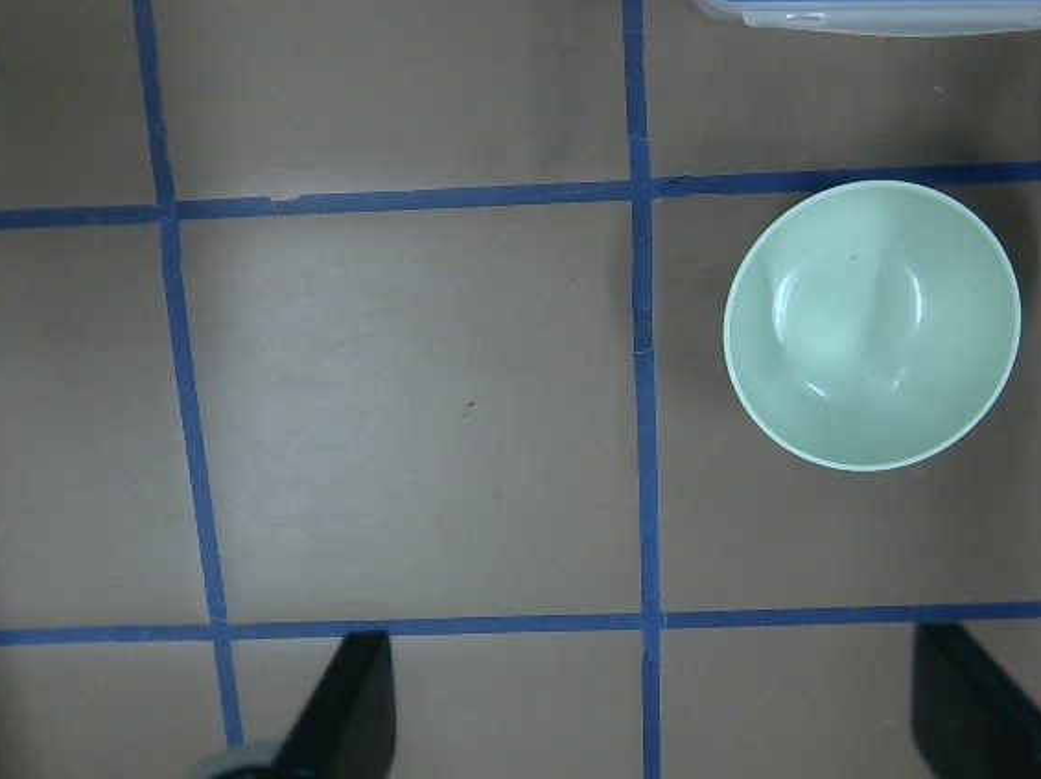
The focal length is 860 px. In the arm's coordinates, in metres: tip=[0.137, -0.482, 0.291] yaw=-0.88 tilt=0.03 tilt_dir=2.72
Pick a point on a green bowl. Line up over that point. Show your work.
Green bowl: at (872, 317)
Spot straight below the gripper: (623, 376)
Offset right in the picture ~ 0.129 m
Offset up in the picture ~ 0.030 m
Picture right, in the arm's axes = (cos(yaw), sin(yaw)) = (cos(-0.88), sin(-0.88)) = (0.637, -0.771)
Picture up, in the arm's axes = (-sin(yaw), cos(yaw)) = (0.771, 0.637)
Move = offset right * picture right + offset up * picture up = 0.129 * (0.637, -0.771) + 0.030 * (0.771, 0.637) = (0.105, -0.080) m
Goal = tip + move = (0.137, -0.482) + (0.105, -0.080) = (0.242, -0.562) m
Length of the move = sqrt(0.105**2 + (-0.080)**2) = 0.132 m
Lined up before moving (within 0.02 m)? 0.132 >= 0.02, so no
